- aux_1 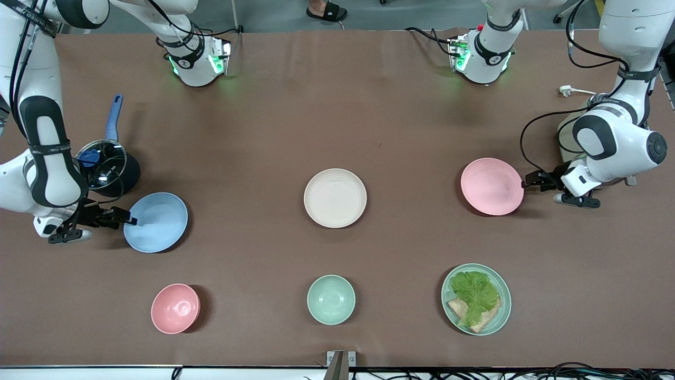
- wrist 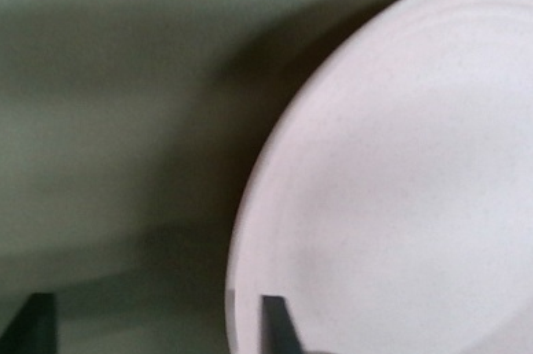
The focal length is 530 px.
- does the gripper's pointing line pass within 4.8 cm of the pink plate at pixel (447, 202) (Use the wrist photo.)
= Nope.
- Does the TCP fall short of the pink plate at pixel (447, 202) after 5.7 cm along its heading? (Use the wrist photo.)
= Nope.
